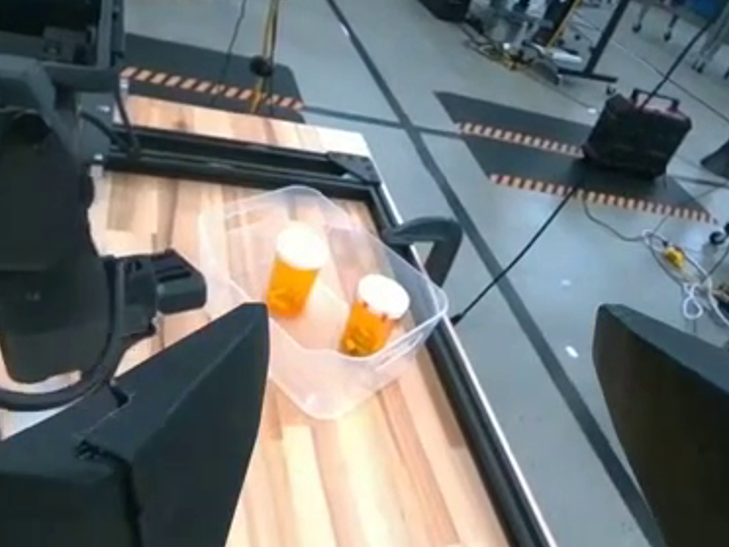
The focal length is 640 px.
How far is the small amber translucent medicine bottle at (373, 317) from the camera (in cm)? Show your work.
Actual size ~ 3.9 cm
Endpoints: (352, 311), (397, 324)
Size in pixels = sqrt((397 - 352)**2 + (324 - 311)**2) = 47 px
Distance = focal length * actual size / size in pixels = 640 * 3.9 / 47 = 53.1 cm
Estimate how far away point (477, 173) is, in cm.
297.1
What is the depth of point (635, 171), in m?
3.555
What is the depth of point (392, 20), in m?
4.653
